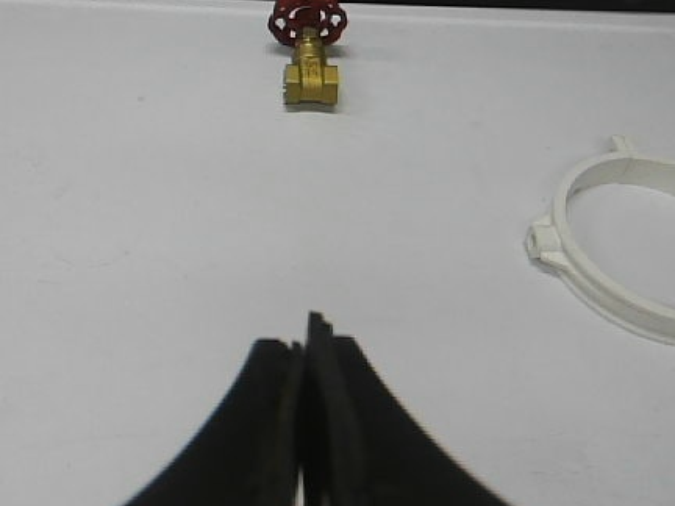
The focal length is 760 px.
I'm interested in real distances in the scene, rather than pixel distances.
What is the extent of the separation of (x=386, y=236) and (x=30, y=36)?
28.5 centimetres

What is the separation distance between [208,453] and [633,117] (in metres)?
0.48

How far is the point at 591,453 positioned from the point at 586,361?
0.161 ft

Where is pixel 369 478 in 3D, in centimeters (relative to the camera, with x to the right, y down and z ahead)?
(0.3, 2.3, 8.0)

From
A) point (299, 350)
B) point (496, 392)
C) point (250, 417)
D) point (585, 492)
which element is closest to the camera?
point (250, 417)

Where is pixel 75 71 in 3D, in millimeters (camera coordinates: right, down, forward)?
(-171, -119, 489)

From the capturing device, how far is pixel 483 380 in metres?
0.37

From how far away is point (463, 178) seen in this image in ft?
1.51

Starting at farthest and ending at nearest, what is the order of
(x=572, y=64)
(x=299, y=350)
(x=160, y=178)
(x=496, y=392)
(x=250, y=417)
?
(x=572, y=64)
(x=160, y=178)
(x=496, y=392)
(x=299, y=350)
(x=250, y=417)

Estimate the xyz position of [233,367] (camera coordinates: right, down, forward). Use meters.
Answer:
(-0.049, 0.054, 0.363)

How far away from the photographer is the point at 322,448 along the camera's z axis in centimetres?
10.0

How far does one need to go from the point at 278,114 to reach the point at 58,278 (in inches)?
6.90

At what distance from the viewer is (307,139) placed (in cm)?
46.9

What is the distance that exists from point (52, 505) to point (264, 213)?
184mm

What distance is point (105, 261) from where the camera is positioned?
1.292 ft

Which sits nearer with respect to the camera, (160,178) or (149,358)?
(149,358)

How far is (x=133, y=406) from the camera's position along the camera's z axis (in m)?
0.34

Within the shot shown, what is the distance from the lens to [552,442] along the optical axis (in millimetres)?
356

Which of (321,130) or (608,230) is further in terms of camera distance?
(321,130)

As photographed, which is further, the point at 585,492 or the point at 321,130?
the point at 321,130

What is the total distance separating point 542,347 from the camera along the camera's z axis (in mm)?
389

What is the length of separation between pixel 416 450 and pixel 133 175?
1.232 feet

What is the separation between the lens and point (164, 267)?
0.40 m
